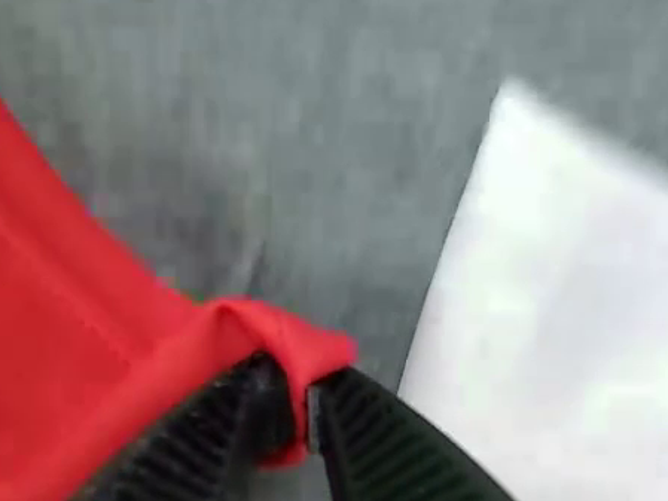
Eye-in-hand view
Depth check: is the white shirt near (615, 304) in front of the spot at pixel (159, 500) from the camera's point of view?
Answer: no
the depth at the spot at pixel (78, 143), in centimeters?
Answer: The camera is 18.5 centimeters from the spot at pixel (78, 143).
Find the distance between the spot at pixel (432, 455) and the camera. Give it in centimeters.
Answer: Approximately 10.1 centimeters.
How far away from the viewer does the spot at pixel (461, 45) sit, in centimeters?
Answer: Its depth is about 22.1 centimeters.
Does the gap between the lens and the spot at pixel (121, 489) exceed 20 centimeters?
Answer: no
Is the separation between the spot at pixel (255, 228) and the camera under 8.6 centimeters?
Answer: no
